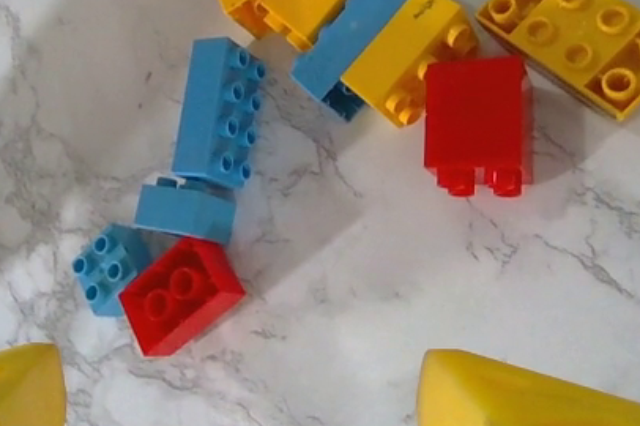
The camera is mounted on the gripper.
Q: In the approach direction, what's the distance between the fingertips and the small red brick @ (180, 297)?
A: 0.14 metres
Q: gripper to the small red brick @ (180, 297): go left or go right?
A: Left
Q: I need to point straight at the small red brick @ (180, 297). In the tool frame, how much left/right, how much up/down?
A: Left: 0.03 metres; down: 0.10 metres
